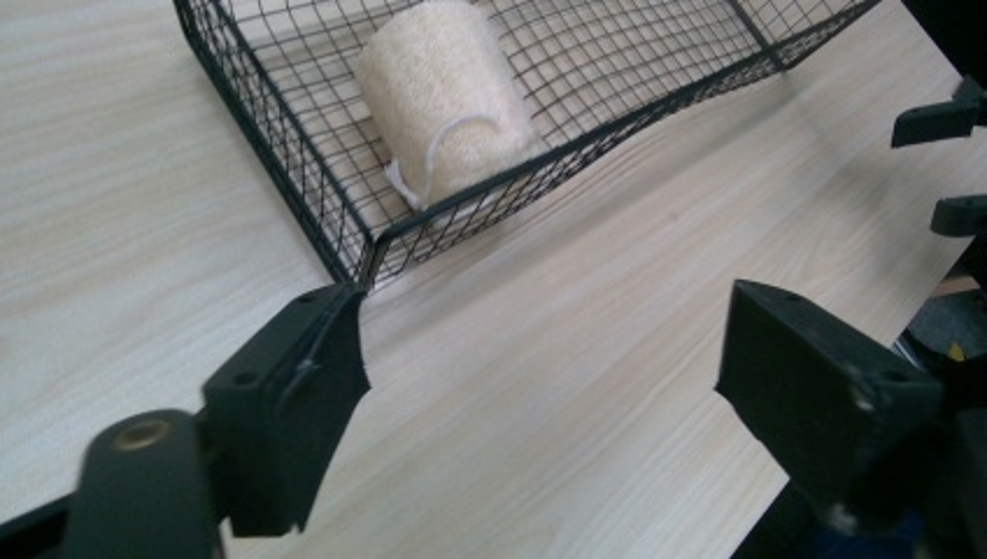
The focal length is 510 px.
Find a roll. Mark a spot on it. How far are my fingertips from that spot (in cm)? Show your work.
Where the fingertips would meet: at (536, 313), depth ≈ 11.4 cm
Roll: at (450, 96), depth ≈ 19.5 cm
Ahead = object depth - fingertip depth = 19.5 - 11.4 = 8.1 cm
Right of the fingertips ≈ -2.6 cm
Down from the fingertips ≈ -7.8 cm
Total distance = √(ahead² + right² + down²) = √(8.1² + (-2.6)² + (-7.8)²) = 11.5 cm
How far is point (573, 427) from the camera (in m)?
0.239
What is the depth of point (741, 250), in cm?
30.9
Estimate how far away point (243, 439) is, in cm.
6.4
